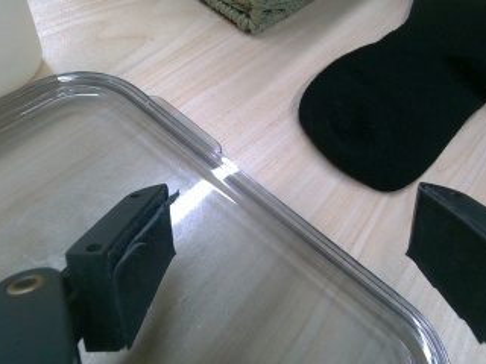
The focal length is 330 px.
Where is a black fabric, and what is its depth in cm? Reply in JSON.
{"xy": [391, 102], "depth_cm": 19.3}
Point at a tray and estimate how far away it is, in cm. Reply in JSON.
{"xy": [268, 299], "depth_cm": 12.2}
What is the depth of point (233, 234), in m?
0.13
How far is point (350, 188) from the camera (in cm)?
15.8
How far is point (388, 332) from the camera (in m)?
0.13
